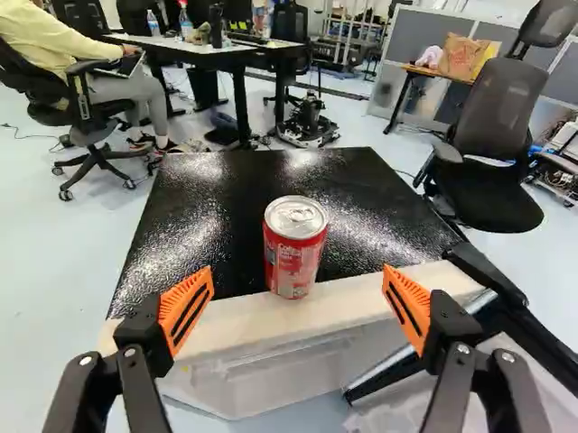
Operator: Depth of the small table from the viewer? I need it in feet.
Robot: Approx. 7.2 feet.
Operator: When you look at this photo, can you tell me which of the two, the can or the partition, is positioned farther away from the camera that took it?
Robot: The partition.
Operator: The can — how long is it? I need it in feet.
Robot: Approx. 0.4 feet.
Operator: How far away from the viewer does the desk sit? I need it in feet.
Robot: Approx. 4.6 feet.
Operator: Would the can go between two walls 0.1 feet apart? Answer yes or no.
Robot: No.
